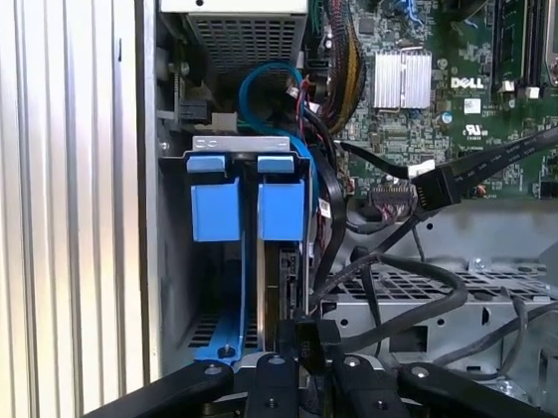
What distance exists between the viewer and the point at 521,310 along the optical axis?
199 mm

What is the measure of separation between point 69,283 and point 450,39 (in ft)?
1.220

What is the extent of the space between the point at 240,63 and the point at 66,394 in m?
0.319

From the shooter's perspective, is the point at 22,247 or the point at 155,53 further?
the point at 22,247

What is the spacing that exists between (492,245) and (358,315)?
0.545 ft

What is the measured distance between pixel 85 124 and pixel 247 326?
22.5 centimetres

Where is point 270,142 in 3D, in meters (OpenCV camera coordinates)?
(-0.004, -0.030, 0.177)

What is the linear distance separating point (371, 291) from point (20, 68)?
0.330 metres

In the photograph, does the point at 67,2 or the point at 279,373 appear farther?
the point at 67,2

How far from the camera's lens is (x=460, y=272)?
0.328 metres

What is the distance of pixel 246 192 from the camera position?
7.48 inches

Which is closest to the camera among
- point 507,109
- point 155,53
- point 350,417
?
point 350,417

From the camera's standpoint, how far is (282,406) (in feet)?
0.287

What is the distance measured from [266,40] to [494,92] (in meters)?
0.213

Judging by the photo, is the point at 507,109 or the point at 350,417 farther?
the point at 507,109

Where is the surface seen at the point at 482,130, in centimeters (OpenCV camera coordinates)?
(16.3, -6.3, 31.5)

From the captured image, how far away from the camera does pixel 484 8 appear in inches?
12.08

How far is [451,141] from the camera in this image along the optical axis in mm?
314

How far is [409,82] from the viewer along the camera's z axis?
0.993ft

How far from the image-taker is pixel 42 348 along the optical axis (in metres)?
0.336

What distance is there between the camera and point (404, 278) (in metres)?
0.304

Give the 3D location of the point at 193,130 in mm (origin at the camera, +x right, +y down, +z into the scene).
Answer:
(-44, -40, 202)

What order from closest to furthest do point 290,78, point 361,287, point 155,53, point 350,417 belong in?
point 350,417 < point 155,53 < point 290,78 < point 361,287
